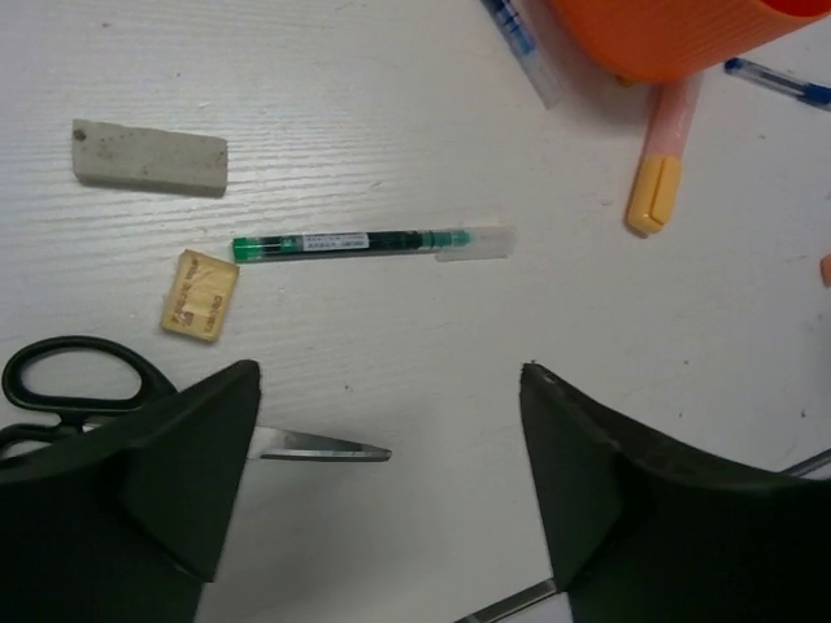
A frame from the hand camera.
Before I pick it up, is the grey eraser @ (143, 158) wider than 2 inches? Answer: No
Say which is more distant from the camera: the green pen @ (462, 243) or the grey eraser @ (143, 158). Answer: The green pen
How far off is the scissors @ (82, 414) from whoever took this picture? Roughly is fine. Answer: Approximately 7 inches
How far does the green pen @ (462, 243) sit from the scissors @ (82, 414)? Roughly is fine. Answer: Approximately 7 inches
